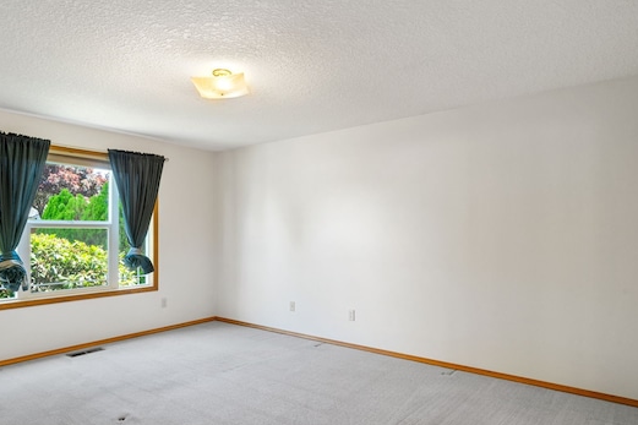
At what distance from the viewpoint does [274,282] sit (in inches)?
210

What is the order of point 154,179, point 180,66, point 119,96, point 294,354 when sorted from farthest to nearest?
point 154,179
point 294,354
point 119,96
point 180,66

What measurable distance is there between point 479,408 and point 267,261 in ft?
10.3

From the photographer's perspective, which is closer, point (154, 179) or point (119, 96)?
point (119, 96)

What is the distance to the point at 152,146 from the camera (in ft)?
17.2

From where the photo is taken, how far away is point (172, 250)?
5392 millimetres

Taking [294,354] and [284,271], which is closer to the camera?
[294,354]

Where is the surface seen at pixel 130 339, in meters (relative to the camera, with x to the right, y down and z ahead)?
(-2.22, 1.50, 4.74)

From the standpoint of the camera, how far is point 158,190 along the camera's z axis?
5223 mm

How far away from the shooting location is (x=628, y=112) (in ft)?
10.7

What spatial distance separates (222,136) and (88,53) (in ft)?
7.82

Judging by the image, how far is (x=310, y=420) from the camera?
2744 mm

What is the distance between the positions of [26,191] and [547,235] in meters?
4.77

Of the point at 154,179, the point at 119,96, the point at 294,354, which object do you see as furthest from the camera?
the point at 154,179

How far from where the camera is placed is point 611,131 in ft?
10.9

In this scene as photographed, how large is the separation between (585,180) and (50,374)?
4.78m

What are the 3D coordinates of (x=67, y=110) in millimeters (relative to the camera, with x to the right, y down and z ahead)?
(-2438, -983, 3967)

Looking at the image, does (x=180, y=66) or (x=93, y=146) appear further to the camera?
(x=93, y=146)

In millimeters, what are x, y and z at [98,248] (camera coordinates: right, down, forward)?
(-2574, 416, 4722)

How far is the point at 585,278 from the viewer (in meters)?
3.35

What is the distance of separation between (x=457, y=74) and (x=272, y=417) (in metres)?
2.80

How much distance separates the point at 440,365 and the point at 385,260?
45.4 inches

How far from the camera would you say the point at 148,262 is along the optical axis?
4.94m
